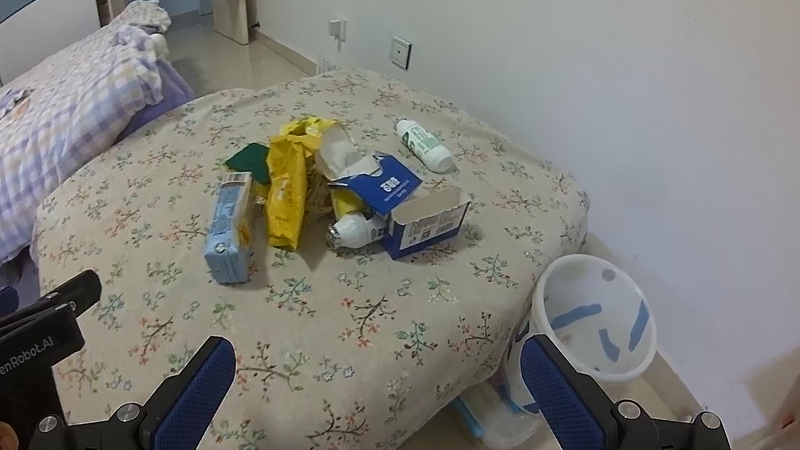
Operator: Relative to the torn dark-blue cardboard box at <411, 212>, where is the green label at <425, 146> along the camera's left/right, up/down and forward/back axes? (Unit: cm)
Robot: 3.4 right, 10.6 up, 13.9 forward
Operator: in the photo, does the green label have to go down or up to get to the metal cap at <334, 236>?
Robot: down
